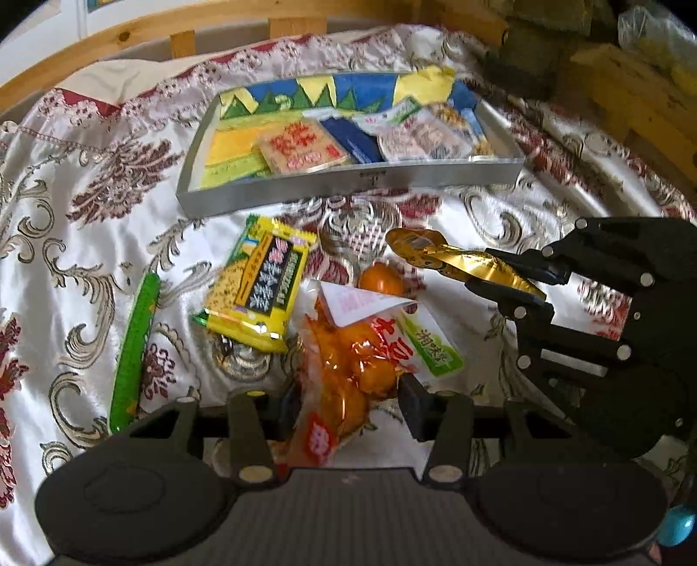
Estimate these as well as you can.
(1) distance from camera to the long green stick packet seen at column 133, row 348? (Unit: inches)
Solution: 7.0 in
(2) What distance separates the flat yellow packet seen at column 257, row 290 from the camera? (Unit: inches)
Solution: 7.9 in
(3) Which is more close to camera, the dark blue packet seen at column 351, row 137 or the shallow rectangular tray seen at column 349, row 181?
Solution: the shallow rectangular tray
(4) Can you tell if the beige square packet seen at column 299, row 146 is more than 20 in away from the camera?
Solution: no
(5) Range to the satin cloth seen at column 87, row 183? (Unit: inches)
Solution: 12.2 in
